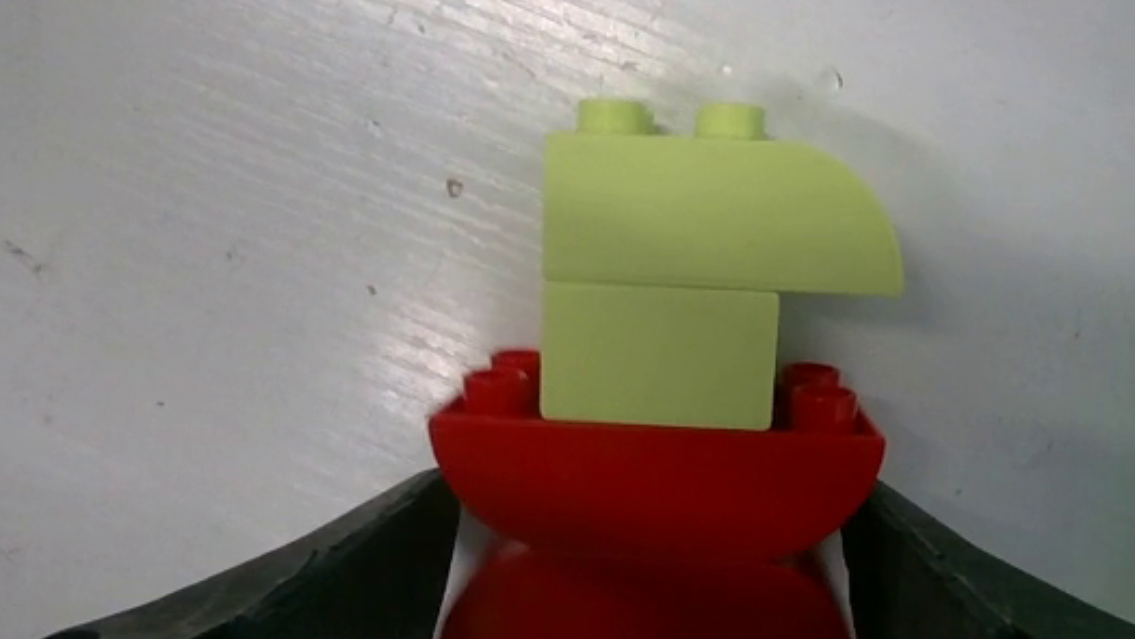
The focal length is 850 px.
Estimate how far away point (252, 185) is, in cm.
13.8
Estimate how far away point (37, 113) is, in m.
0.137
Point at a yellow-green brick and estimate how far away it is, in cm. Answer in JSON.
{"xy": [655, 356], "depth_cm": 11.4}
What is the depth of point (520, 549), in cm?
13.3
